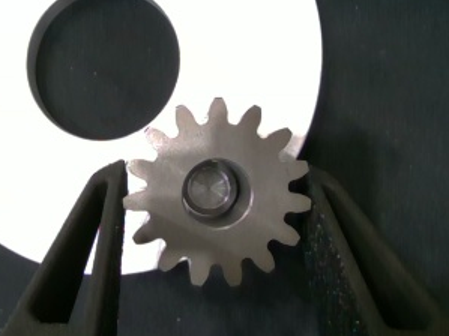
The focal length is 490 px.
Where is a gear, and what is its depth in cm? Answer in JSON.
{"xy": [218, 200], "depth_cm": 11.4}
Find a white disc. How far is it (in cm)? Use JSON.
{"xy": [14, 167], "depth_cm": 16.0}
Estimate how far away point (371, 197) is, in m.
0.16
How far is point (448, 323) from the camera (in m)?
0.08
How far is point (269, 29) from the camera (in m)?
0.15
